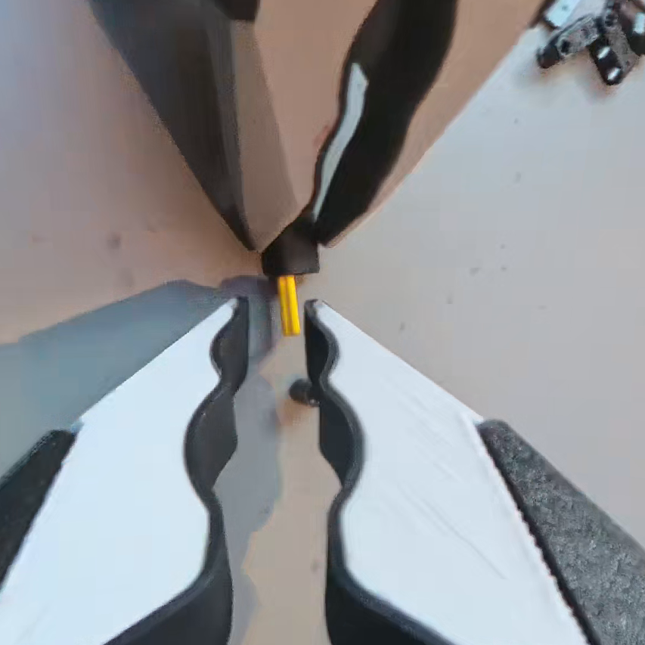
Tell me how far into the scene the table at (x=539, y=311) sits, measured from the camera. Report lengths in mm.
214
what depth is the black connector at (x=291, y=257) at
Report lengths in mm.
156
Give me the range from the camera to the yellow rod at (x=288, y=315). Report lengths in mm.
158
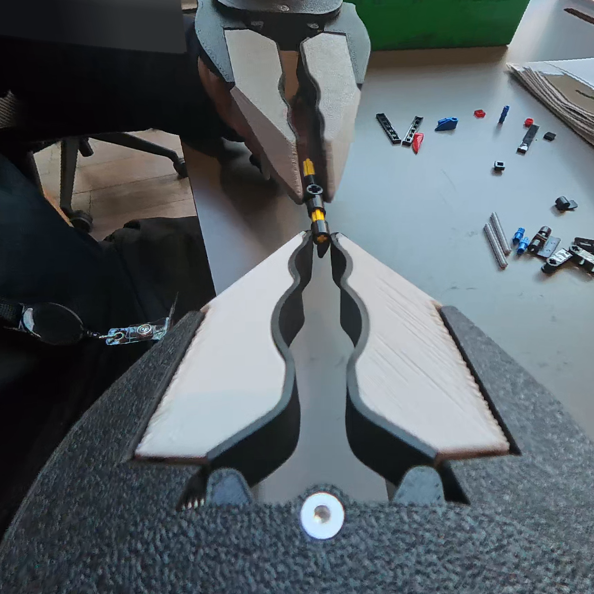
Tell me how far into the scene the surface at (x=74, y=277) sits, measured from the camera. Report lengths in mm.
286
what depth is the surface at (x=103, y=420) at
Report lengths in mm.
73
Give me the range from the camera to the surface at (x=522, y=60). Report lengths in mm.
420
